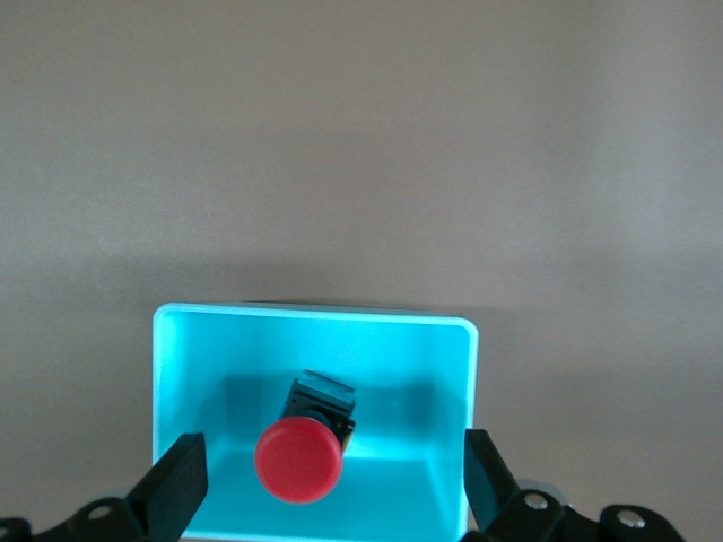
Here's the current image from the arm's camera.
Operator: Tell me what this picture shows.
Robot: A robot's black gripper fingers reach in from the bottom of the view on either side of a blue rectangular bin holding a red mushroom-shaped button, on a plain grey surface.
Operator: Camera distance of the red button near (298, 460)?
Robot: 0.187 m or so.
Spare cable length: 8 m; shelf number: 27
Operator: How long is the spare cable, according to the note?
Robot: 8 m
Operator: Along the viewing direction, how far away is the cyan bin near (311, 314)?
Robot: Approximately 0.195 m.
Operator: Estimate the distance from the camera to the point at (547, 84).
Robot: Roughly 0.250 m from the viewpoint.
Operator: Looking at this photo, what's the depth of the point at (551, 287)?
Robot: It's 0.257 m away.
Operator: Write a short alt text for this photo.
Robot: A red push button with a black body sits in a bright blue bin between two black gripper fingers.
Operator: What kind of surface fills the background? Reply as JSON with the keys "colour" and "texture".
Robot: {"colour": "grey", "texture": "smooth"}
